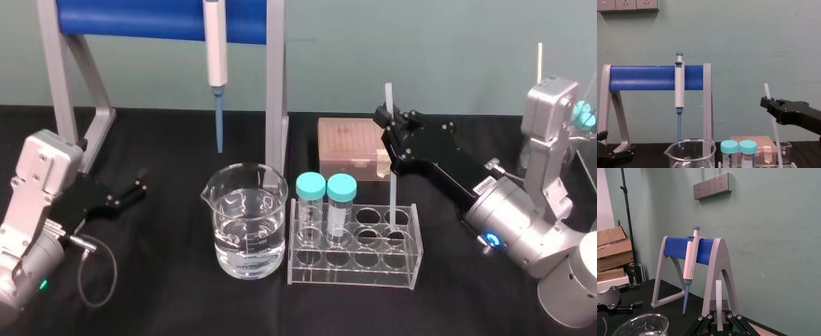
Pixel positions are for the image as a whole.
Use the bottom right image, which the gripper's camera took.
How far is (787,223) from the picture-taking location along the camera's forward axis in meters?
0.578

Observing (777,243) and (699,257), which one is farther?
(777,243)

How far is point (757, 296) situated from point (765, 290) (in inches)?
2.47

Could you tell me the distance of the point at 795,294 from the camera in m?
0.600

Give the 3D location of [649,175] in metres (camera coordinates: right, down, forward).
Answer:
(-0.561, -0.717, 1.248)

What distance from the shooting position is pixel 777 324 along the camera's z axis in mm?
676

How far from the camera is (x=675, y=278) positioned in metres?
1.249

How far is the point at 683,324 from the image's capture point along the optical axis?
438 mm

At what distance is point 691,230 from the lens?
981 mm

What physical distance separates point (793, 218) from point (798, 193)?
99 mm

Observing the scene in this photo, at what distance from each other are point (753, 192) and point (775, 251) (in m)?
0.297

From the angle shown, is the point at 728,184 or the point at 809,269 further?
the point at 728,184

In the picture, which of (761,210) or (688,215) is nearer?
(761,210)

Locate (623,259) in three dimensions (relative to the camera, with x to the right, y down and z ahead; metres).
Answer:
(-1.041, 0.055, 1.638)

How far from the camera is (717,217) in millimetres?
809

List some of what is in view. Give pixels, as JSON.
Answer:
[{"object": "rod", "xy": [718, 302]}]

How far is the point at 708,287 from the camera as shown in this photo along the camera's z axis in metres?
0.338

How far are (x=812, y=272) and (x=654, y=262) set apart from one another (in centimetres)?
134.5
